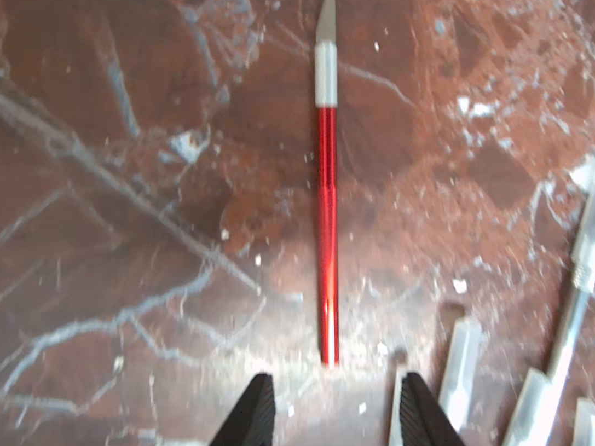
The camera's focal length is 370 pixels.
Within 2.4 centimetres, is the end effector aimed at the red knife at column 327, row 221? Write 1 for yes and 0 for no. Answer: 1
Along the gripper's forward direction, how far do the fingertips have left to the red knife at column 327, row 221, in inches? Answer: 2.2 inches
